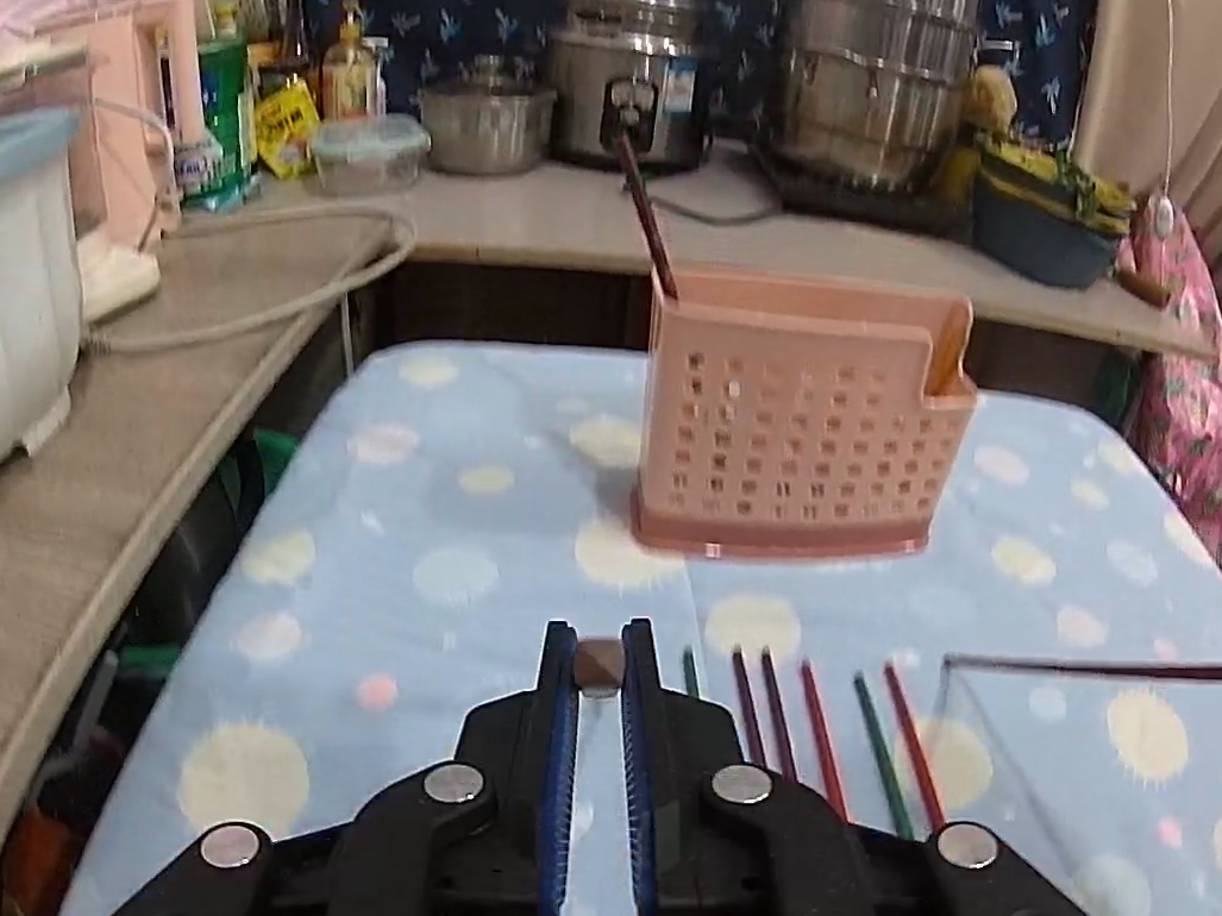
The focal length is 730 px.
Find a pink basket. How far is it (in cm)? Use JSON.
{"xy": [804, 422], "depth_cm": 36.5}
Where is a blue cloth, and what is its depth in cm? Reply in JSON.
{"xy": [453, 502], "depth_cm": 43.3}
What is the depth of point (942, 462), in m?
0.390
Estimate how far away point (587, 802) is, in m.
0.281
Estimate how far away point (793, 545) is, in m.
0.410
